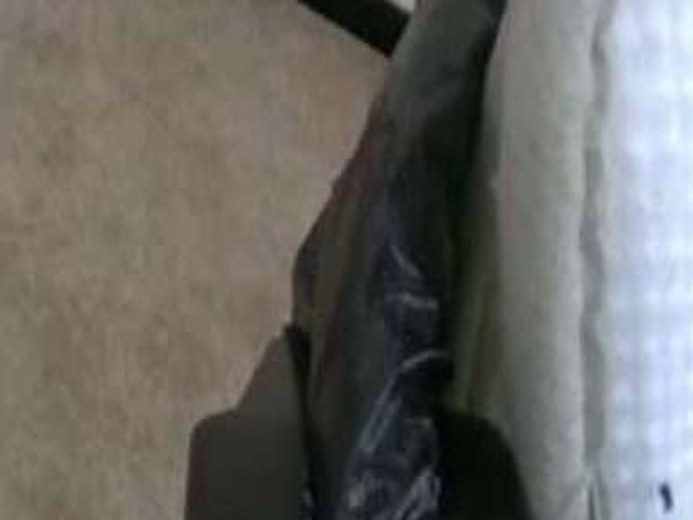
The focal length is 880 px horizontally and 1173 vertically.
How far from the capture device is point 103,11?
827 millimetres

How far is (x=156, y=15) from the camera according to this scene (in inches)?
34.39

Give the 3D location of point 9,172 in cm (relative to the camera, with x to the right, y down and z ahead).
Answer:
(-25.1, -5.0, 64.7)

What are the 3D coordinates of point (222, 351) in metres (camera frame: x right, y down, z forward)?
(-0.095, 0.053, 0.671)

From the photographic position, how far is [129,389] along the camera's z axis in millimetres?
598

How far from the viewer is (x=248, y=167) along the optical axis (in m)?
0.82

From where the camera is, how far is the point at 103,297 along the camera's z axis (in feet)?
2.07

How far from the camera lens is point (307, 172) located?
2.866ft

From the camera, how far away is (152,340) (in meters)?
0.64

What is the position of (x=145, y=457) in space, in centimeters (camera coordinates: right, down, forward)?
(-13.4, 9.9, 57.4)

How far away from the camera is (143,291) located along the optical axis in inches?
25.90

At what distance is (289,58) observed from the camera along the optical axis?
3.182ft
